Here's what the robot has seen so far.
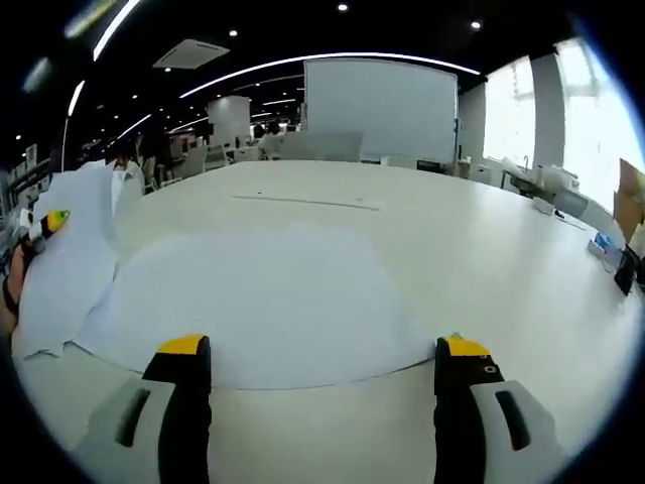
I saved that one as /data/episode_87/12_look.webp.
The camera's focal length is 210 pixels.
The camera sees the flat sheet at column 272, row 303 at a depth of 15.1 cm.
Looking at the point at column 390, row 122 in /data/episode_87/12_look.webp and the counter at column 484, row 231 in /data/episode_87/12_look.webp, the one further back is the point at column 390, row 122 in /data/episode_87/12_look.webp.
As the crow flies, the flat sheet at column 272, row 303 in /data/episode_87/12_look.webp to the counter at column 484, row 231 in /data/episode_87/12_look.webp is 32.8 cm.
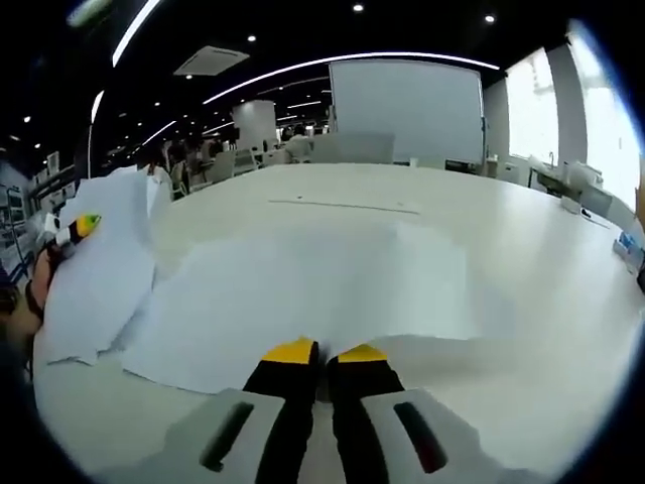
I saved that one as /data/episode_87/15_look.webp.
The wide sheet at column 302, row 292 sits 16.6 cm from the camera.
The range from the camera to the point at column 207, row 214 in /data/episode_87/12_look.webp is 32.6 cm.
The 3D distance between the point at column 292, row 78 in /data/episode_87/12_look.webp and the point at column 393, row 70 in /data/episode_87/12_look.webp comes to 443.2 cm.
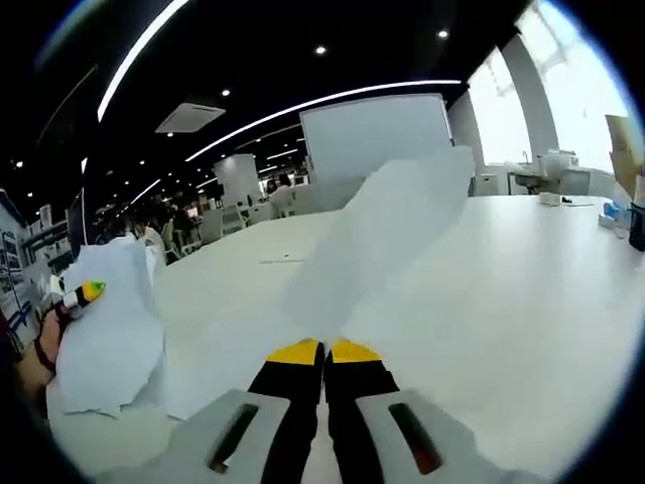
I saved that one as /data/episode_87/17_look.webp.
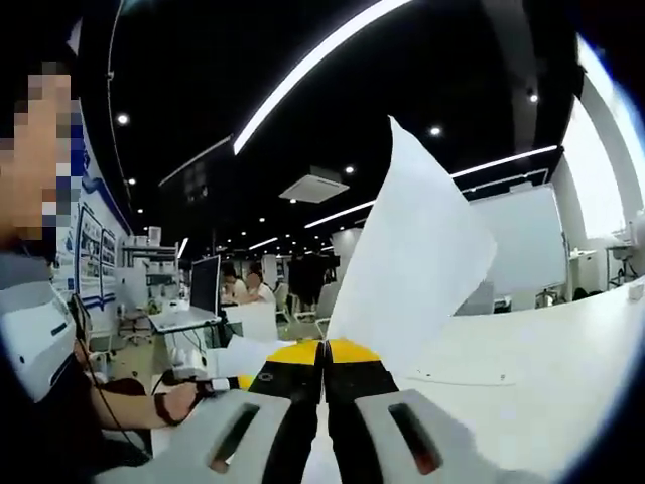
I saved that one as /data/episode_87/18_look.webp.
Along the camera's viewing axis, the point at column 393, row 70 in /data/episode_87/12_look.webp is 83.8 cm out.
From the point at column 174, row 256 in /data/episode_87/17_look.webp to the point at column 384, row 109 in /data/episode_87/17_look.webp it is 278.0 cm.
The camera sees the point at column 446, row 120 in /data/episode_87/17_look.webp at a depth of 97.0 cm.
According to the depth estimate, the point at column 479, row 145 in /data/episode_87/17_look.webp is 302.8 cm from the camera.
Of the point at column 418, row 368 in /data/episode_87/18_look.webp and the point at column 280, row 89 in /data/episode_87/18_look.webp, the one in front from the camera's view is the point at column 418, row 368 in /data/episode_87/18_look.webp.
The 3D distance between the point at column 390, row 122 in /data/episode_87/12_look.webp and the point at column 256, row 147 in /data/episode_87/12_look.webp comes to 271.6 cm.
